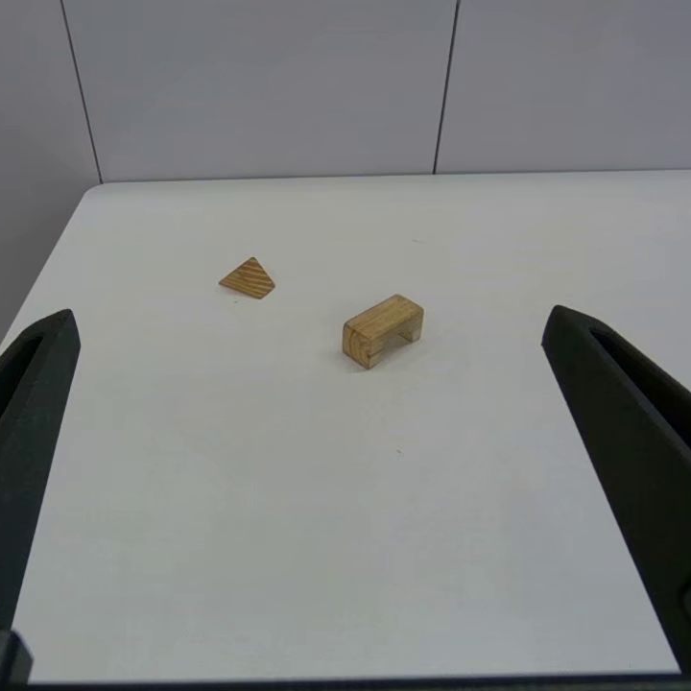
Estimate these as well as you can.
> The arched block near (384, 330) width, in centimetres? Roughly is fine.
4 cm
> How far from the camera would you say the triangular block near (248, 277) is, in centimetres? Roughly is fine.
57 cm
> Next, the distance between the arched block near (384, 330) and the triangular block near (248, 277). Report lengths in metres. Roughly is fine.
0.16 m
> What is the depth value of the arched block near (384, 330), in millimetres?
466 mm
